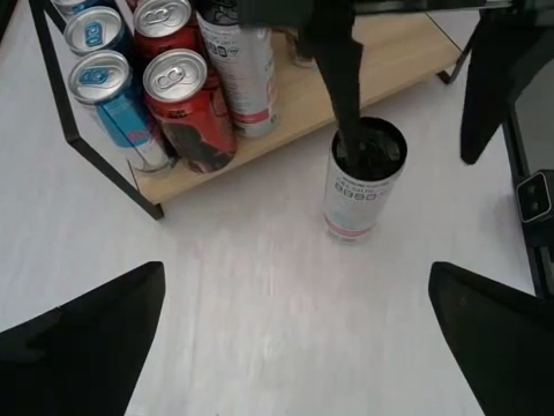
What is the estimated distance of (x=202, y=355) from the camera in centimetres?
37.9

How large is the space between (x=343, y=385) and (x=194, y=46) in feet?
1.136

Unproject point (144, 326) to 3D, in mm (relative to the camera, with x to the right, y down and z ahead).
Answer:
(-33, 30, 91)

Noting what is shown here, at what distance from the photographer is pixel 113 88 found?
290mm

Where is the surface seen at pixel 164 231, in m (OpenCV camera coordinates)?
(-0.132, 0.028, 0.432)

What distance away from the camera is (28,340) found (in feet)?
0.195

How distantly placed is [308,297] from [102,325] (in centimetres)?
33.8

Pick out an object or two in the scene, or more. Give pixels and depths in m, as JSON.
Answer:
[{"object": "can", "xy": [360, 184], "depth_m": 0.275}, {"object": "shelf", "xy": [394, 58], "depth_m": 0.445}]

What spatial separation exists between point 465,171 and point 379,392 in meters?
0.259

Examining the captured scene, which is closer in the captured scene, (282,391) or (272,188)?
(282,391)

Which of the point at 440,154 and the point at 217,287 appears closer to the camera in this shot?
the point at 217,287

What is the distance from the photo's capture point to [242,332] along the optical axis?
0.386 meters

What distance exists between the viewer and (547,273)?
1.273 ft

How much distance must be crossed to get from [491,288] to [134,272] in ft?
0.282

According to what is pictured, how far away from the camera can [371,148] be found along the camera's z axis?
0.274 metres

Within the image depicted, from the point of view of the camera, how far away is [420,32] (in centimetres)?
45.7

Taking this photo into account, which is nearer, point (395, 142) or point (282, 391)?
point (395, 142)

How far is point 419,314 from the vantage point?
1.253 feet
